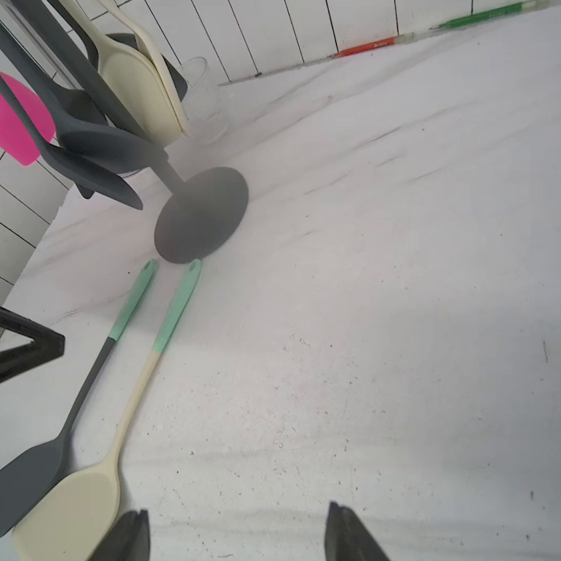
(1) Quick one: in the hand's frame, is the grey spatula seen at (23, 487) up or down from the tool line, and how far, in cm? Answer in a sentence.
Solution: For the arm to point straight at the grey spatula seen at (23, 487), its up/down shift in the gripper's own frame is 23.1 centimetres down.
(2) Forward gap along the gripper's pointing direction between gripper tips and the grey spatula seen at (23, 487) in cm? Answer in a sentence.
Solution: The forward offset of the grey spatula seen at (23, 487) from the gripper's fingertips along the tool axis is 20.8 centimetres.
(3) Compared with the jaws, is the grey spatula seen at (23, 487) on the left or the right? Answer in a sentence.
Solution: From the hand's current position, the grey spatula seen at (23, 487) is to the left.
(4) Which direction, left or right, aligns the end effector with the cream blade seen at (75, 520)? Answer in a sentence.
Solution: For alignment with the cream blade seen at (75, 520), the direction of travel is left.
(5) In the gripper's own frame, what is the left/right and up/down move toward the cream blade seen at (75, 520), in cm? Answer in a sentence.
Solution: To line the gripper up with the cream blade seen at (75, 520) in its own frame, it should move 15.8 centimetres left and 23.8 centimetres down.
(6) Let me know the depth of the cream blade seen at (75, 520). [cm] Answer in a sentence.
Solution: Along the camera's viewing axis, the cream blade seen at (75, 520) is 36.2 centimetres out.
